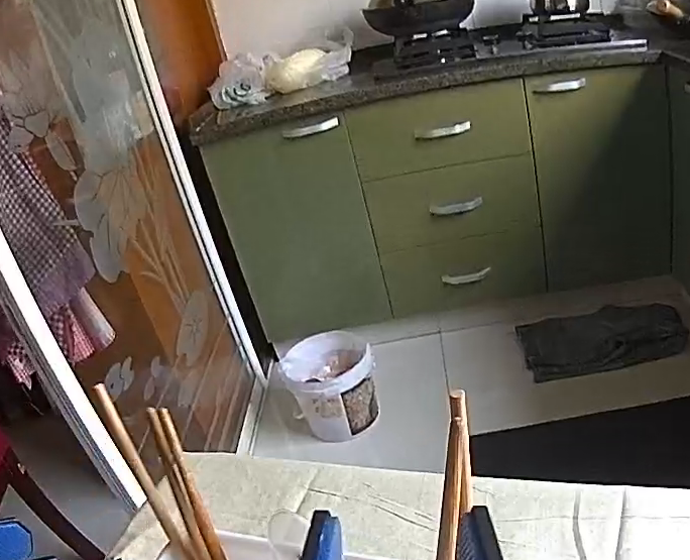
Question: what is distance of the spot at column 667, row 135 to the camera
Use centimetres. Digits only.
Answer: 151.2

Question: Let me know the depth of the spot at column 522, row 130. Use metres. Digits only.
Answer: 1.555

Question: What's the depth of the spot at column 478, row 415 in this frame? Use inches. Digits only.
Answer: 60.6

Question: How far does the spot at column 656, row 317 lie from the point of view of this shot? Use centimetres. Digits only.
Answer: 164.8

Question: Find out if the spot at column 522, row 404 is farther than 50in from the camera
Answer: Yes

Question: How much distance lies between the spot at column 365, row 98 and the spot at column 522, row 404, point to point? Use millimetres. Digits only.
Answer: 878

